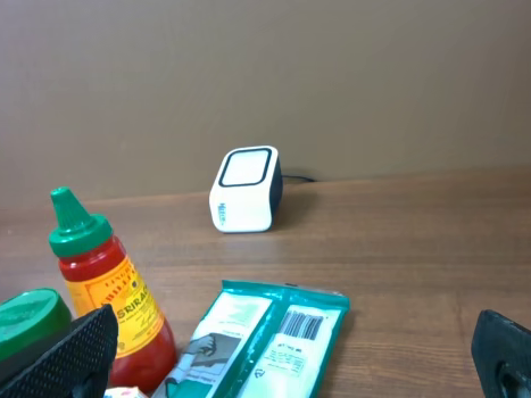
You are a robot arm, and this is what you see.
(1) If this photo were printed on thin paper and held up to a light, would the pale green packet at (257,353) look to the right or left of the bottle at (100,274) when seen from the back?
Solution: left
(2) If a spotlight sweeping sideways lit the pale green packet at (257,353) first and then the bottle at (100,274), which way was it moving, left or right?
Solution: left
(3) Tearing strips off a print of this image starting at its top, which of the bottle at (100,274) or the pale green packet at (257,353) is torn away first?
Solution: the bottle
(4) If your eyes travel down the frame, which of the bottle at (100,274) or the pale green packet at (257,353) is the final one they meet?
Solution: the pale green packet
